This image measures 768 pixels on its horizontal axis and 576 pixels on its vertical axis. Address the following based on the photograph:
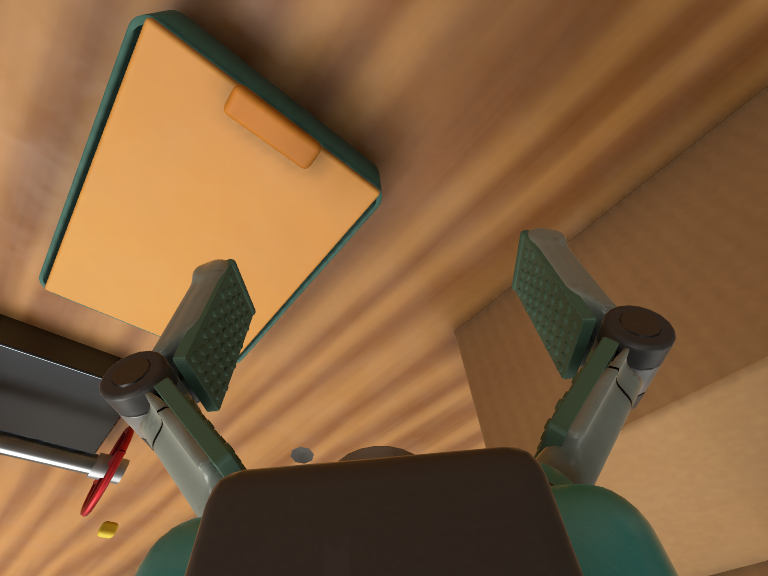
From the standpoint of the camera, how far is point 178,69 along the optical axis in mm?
158

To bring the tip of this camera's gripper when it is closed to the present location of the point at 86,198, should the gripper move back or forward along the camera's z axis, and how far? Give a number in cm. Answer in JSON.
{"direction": "forward", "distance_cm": 5.5}

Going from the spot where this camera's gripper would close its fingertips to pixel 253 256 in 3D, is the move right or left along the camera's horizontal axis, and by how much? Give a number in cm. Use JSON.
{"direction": "left", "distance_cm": 7.3}

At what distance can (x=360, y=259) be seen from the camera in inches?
10.70

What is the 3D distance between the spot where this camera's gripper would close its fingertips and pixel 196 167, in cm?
11.4

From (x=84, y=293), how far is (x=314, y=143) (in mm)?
174

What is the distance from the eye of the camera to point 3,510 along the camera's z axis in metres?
0.492

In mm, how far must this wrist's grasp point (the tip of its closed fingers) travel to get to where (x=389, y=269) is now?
143

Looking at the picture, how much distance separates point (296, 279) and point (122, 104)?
11.6cm

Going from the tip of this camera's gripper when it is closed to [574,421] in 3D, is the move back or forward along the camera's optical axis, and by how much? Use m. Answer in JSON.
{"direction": "back", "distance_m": 0.063}

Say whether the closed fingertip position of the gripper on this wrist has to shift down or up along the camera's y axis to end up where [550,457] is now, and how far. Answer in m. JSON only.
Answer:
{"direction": "down", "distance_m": 0.039}

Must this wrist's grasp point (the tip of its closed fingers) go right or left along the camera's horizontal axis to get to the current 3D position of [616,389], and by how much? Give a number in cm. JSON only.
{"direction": "right", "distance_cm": 5.3}

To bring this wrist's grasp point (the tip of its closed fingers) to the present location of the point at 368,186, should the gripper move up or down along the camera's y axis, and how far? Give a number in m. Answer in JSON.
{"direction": "up", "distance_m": 0.046}

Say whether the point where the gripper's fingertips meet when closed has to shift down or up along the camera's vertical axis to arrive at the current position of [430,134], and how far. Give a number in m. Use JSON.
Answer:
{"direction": "up", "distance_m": 0.082}

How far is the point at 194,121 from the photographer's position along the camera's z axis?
0.560 ft

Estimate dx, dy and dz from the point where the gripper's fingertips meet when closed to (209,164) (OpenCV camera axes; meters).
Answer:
(-0.083, -0.054, 0.047)

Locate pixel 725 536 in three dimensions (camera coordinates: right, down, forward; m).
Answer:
(0.180, 0.131, 0.201)

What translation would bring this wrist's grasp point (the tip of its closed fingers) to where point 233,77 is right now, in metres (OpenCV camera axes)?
(-0.064, -0.086, 0.030)

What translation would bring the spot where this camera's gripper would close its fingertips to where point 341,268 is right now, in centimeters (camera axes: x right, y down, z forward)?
(-2.9, -0.8, 14.0)

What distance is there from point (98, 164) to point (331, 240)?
0.379 feet
